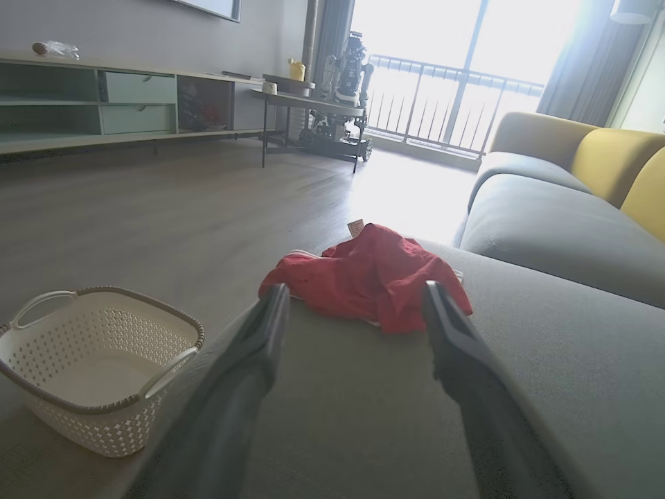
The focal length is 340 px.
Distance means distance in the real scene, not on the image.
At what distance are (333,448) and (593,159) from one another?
7.610 ft

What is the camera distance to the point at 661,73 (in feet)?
6.481

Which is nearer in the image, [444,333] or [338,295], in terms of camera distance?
[444,333]

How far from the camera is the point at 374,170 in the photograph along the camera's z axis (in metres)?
2.632

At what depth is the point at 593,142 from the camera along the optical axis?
1.944 meters

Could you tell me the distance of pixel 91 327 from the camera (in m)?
0.738

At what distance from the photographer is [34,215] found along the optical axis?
1.267 metres

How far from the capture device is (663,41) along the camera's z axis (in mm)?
2068

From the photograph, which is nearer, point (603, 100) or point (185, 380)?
point (185, 380)

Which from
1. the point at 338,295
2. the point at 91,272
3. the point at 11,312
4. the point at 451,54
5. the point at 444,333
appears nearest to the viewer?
the point at 444,333

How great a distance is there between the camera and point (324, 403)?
0.280 meters

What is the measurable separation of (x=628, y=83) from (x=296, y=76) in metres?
2.703

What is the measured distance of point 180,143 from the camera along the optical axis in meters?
2.551

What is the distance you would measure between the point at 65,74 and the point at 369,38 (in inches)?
112.64

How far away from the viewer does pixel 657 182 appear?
115.7 centimetres

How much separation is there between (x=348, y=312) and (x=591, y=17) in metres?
3.740

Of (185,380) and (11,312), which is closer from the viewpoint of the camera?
(185,380)

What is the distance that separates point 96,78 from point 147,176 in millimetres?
495

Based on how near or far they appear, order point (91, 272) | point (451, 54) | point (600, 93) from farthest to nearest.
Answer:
point (451, 54) > point (600, 93) > point (91, 272)

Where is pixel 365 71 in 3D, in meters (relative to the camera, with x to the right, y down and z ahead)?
(0.262, -1.427, 2.669)

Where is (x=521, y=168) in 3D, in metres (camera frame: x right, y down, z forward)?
(0.997, -0.427, 1.729)

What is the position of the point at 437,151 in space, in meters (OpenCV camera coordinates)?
(1.096, -1.028, 3.481)

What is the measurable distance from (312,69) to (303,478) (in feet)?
11.610
